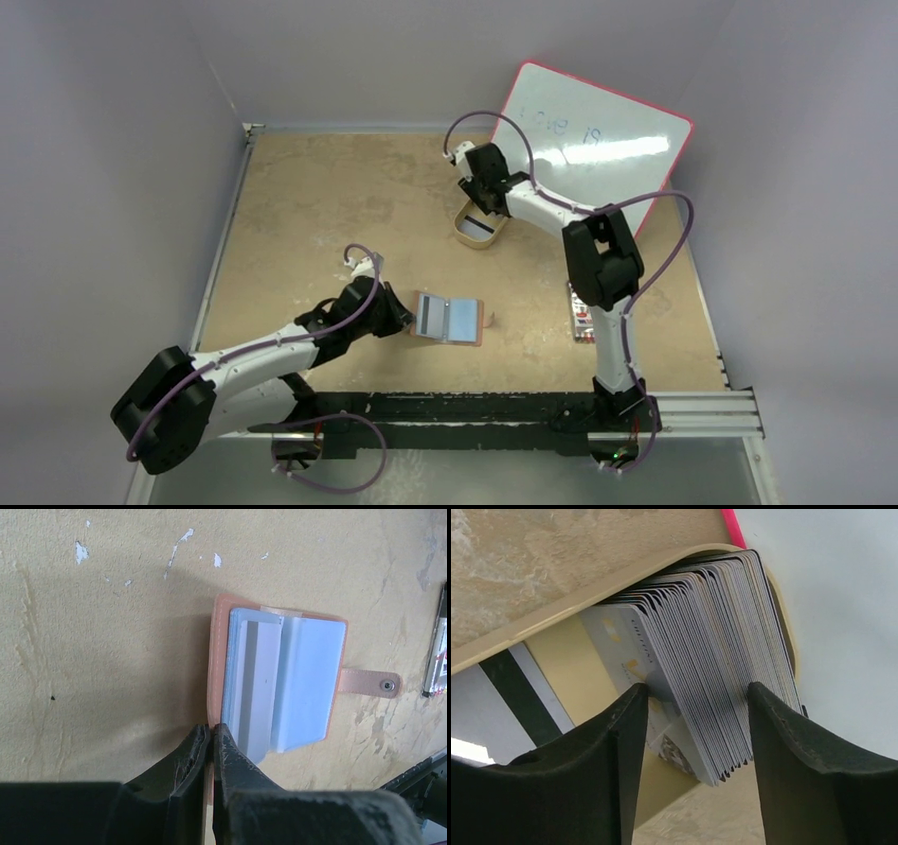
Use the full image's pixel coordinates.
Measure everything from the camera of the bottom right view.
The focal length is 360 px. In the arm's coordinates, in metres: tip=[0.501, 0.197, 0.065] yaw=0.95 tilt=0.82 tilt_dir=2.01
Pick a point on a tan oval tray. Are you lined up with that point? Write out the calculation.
Tan oval tray: pixel (509, 633)
Going straight down, the gripper lands at: (697, 688)
Offset right in the picture: about -0.068 m
Offset up in the picture: about 0.024 m
Picture right, in the arm's axes = (cos(yaw), sin(yaw)) = (cos(0.95), sin(0.95)) = (0.582, 0.813)
Picture up, in the arm's axes = (-sin(yaw), cos(yaw)) = (-0.813, 0.582)
Move = offset right * picture right + offset up * picture up = -0.068 * (0.582, 0.813) + 0.024 * (-0.813, 0.582) = (-0.059, -0.041) m
New position = tip + move = (0.501, 0.197) + (-0.059, -0.041) = (0.442, 0.156) m
Length of the move = sqrt((-0.059)^2 + (-0.041)^2) = 0.072 m
Lined up (within 0.02 m)? 0.072 >= 0.02, so no
